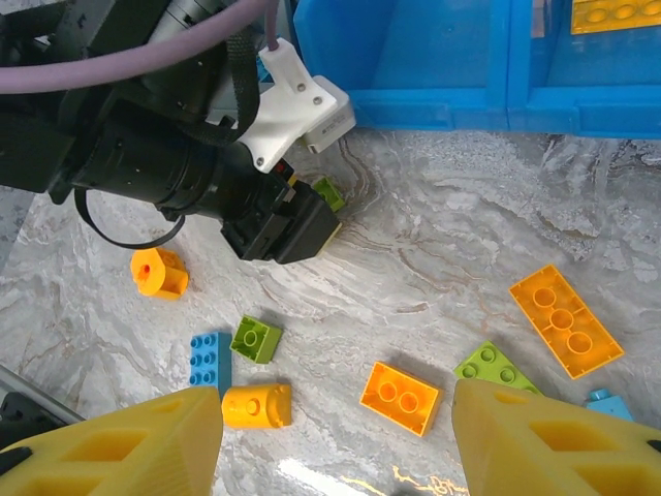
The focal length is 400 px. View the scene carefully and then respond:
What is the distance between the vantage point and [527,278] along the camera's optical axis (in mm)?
256

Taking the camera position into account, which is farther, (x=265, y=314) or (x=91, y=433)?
(x=265, y=314)

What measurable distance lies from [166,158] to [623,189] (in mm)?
288

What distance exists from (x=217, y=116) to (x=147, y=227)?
0.310 meters

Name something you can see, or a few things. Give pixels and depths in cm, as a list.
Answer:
- flat orange brick [402, 396]: 27.0 cm
- small lime brick [256, 339]: 33.7 cm
- long orange brick [565, 320]: 24.1 cm
- blue brick [210, 360]: 35.2 cm
- orange-yellow stub [256, 407]: 30.7 cm

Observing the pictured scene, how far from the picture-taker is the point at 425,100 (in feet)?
0.952

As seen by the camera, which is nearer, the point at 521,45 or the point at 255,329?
the point at 521,45

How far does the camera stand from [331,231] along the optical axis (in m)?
0.317

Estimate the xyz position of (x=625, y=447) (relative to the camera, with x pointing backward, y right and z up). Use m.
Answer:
(-0.060, 0.044, -0.030)

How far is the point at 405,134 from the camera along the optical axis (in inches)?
13.97

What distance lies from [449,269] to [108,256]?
0.416 metres

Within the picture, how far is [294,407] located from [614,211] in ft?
0.898

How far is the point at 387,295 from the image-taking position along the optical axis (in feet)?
1.049

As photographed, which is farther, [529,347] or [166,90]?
[529,347]

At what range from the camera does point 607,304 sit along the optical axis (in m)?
0.251

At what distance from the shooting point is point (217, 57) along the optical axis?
0.613 feet

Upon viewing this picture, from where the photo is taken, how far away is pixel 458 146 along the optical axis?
1.079 ft

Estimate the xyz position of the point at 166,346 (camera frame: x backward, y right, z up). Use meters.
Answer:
(-0.411, -0.169, -0.101)
